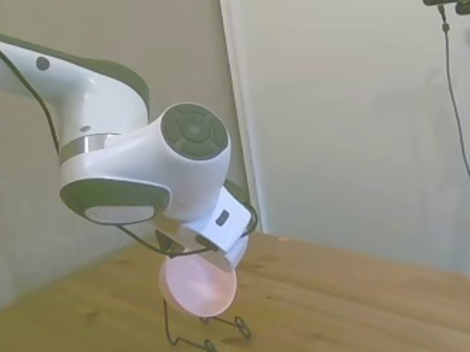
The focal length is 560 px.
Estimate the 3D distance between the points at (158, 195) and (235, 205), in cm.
14.3
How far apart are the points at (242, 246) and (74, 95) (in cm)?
27.5
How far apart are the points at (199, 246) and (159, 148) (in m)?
0.224
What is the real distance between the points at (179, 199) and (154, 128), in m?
0.089
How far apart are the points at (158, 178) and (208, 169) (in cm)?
5.1
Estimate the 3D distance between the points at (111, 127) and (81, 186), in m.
0.070
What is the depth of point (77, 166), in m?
0.553
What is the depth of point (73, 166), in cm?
55.6
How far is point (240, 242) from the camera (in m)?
0.708
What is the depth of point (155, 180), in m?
0.566
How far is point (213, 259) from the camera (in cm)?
73.9
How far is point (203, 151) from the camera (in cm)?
55.3
